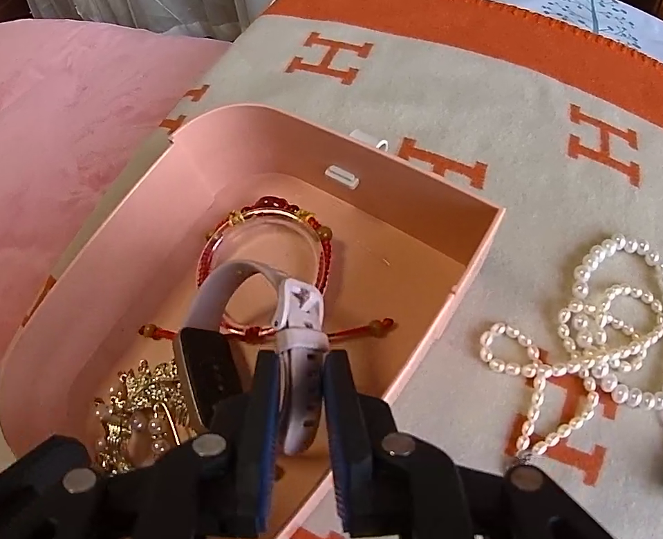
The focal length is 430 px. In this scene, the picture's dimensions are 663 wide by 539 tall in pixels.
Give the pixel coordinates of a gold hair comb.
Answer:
(140, 392)

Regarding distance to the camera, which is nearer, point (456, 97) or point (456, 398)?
point (456, 398)

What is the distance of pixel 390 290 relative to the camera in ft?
0.568

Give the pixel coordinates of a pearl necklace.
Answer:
(610, 330)

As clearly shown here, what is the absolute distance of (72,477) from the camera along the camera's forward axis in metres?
0.062

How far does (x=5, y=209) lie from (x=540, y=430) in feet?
1.916

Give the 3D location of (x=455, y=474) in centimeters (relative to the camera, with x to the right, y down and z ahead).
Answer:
(2.4, 3.9, 7.2)

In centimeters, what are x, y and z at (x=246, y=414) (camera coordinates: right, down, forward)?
(-1.9, 3.3, 9.0)

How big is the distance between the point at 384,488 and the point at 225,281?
9.6cm

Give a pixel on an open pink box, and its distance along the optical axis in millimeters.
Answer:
[106,275], 165 millimeters

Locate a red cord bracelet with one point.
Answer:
(272, 205)

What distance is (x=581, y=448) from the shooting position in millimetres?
137

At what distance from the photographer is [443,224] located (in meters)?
0.158

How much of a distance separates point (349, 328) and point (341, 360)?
0.054 metres

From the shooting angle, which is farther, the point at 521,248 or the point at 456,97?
the point at 456,97

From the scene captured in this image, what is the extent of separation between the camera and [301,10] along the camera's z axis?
271mm

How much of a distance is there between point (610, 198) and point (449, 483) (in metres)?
0.178

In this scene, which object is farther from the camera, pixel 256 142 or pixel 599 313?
pixel 256 142

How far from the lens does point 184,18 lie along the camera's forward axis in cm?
113.5

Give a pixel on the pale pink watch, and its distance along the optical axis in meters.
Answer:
[209, 378], 0.139 meters

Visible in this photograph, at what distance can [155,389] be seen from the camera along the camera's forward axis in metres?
0.162

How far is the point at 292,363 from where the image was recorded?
4.67 inches
